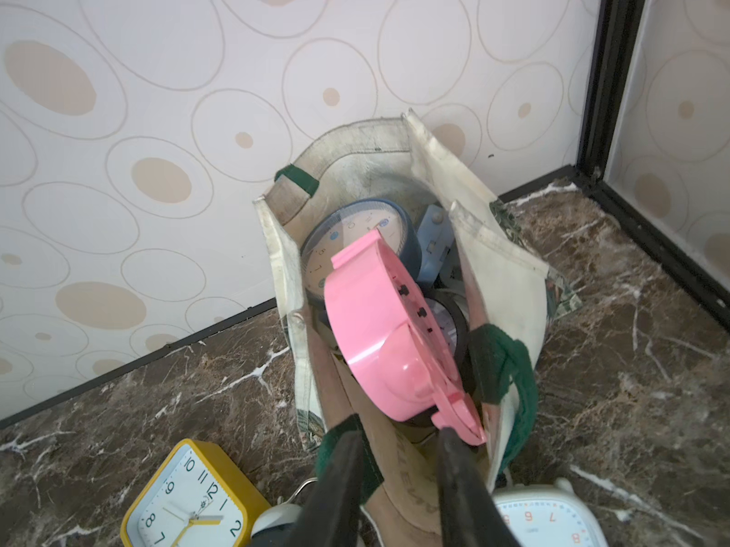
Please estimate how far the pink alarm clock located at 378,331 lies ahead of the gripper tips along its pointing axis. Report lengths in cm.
7.3

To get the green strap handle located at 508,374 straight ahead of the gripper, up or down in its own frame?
down

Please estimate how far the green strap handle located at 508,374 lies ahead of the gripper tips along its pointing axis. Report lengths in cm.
5.3

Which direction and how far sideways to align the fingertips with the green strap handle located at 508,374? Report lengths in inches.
right: 2.1

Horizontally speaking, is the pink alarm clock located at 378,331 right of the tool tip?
no

